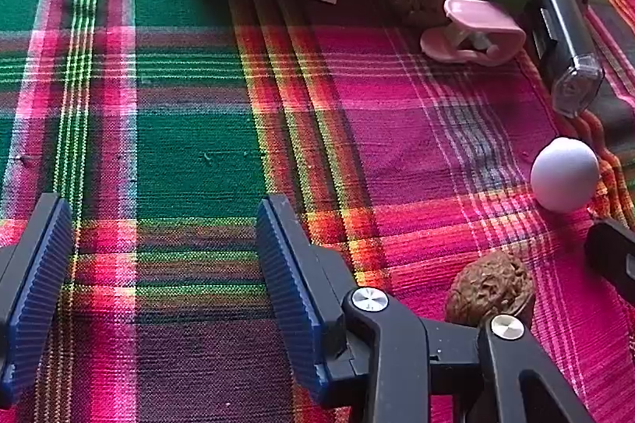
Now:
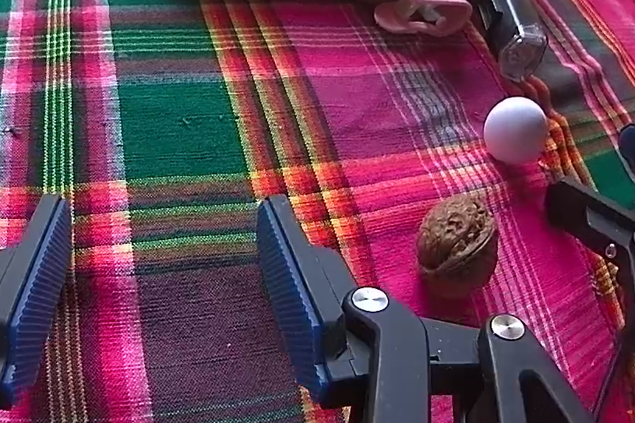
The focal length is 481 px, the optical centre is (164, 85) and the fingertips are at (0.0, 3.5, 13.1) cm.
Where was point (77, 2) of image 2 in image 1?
[102, 22]
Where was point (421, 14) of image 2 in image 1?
[471, 42]
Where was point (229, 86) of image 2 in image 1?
[257, 118]
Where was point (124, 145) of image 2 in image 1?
[138, 180]
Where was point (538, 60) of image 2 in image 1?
[594, 93]
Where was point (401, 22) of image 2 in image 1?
[449, 50]
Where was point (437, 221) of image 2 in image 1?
[470, 284]
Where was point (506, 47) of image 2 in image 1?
[561, 80]
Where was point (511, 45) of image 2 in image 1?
[566, 77]
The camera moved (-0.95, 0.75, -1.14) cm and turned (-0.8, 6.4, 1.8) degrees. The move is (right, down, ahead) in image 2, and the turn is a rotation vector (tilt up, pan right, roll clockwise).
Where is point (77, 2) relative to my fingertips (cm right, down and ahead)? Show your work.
In image 1: (102, 22)
Lens distortion: small
Without the rotation = (102, 22) rotated by (0.8, -6.4, -1.8) degrees = (44, 17)
Parallax in x = 44 - 77 = -33 px
Pixels from centre = 44 - 164 = -120 px
Depth = (focal length × move right - pixels from centre × move ahead) / parallax = (481 × (-0.95) - (-120) × (-1.14)) / (-33) = (-456.95 - 136.8) / (-33) = -593.75 / (-33) = 18.0 cm
Right of the camera = (x - centre x) × depth / focal length = (77 - 164) × 18.0 / 481 = -3.3 cm
Down from the camera = (y - centre y) × depth / focal length = (2 - 85) × 18.0 / 481 = -3.1 cm
Offset = (right, down, depth) - fingertips = (-3.3, -3.1, 18.0) - (0.0, 3.5, 13.1) = (-3.3, -6.6, 4.9) cm
Is that point where the fingertips would close? no
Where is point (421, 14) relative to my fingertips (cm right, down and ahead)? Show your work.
In image 1: (471, 42)
Lens distortion: too large to triangulate
Depth by eye ≈ 18.7 cm
Right of the camera ≈ 11.2 cm
Down from the camera ≈ -3.1 cm
Offset = (right, down, depth) - fingertips = (11.2, -3.1, 18.7) - (0.0, 3.5, 13.1) = (11.2, -6.6, 5.6) cm
Is that point where the fingertips would close? no
